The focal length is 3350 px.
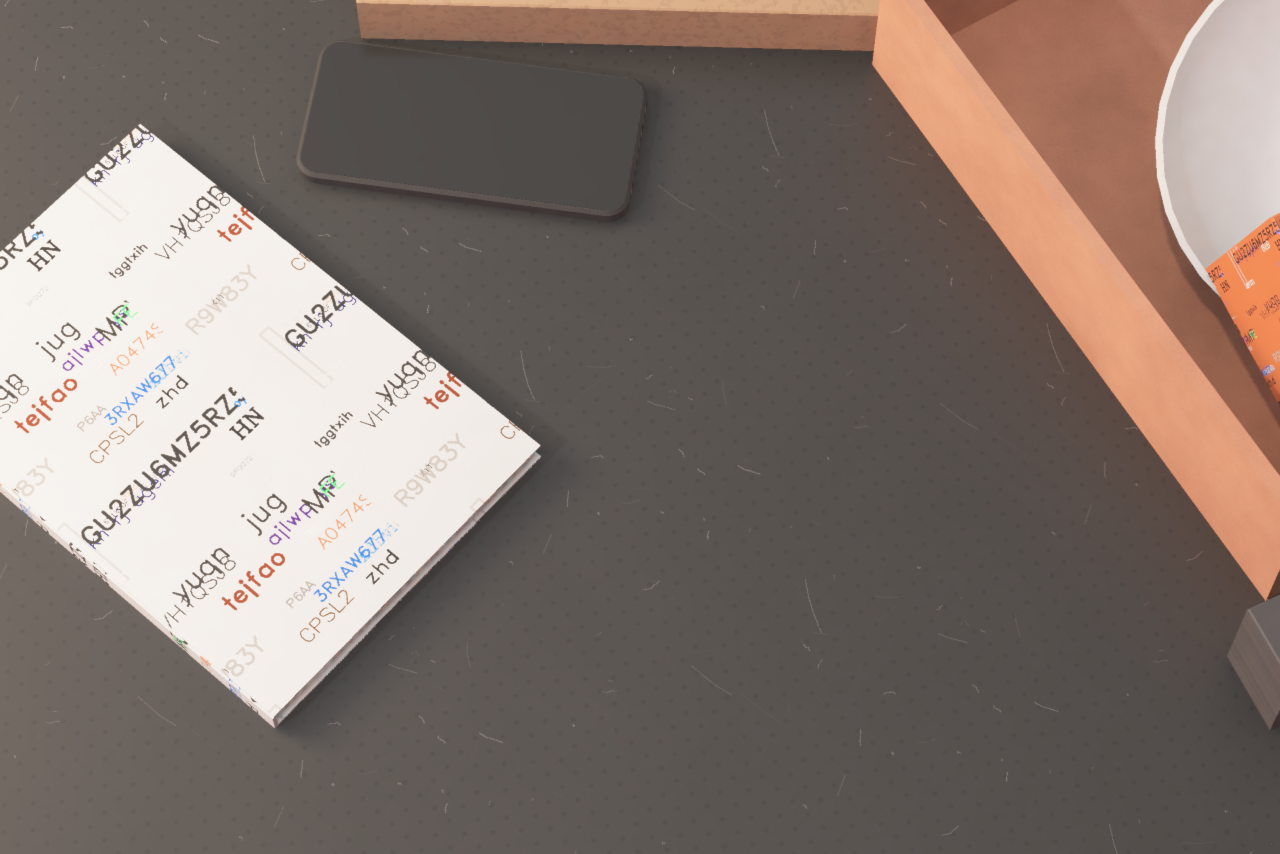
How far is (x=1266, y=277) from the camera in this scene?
1324mm

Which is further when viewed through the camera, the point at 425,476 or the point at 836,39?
the point at 836,39

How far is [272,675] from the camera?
134.9 centimetres

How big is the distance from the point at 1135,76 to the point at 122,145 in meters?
0.446

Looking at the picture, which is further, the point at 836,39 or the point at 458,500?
the point at 836,39

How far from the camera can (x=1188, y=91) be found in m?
1.393

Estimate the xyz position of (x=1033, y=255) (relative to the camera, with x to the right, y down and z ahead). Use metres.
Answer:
(0.167, -0.073, 1.423)

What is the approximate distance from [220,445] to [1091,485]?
364 millimetres

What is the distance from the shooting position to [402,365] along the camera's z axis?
1.409 m

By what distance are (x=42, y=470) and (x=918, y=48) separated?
1.344 feet

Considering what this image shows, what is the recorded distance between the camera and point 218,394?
1.403 m

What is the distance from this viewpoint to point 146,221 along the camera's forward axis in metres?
1.439

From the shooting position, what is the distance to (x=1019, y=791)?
134.1cm

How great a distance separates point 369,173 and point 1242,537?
15.92 inches

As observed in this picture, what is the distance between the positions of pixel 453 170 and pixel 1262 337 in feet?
1.168

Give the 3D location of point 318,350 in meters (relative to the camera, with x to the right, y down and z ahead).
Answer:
(-0.136, -0.032, 1.412)

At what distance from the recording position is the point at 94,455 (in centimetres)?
139.1

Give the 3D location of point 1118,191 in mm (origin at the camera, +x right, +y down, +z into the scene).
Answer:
(208, -102, 1456)

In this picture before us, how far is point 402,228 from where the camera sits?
57.13 inches

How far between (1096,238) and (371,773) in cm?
36.5
